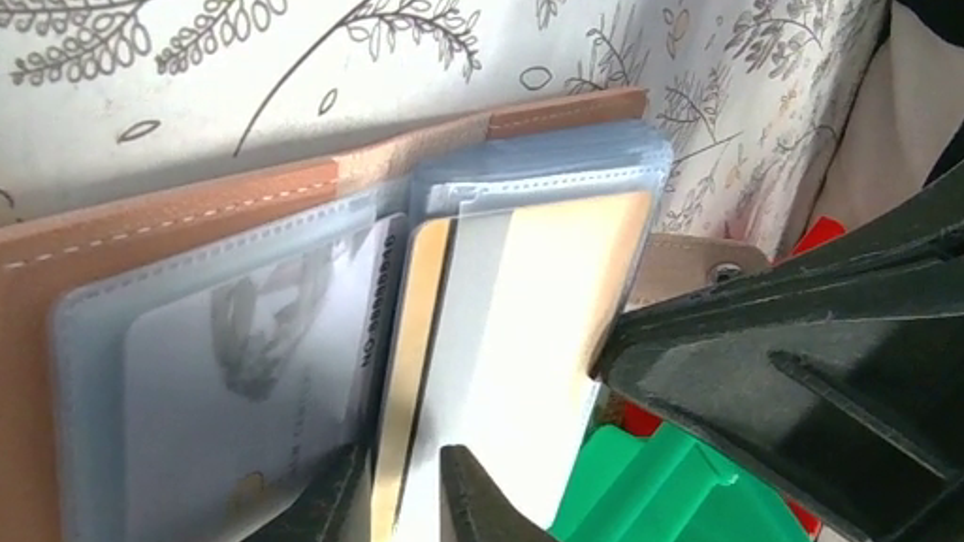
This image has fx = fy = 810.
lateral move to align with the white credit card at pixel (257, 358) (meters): left 0.02
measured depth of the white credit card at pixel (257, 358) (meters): 0.12
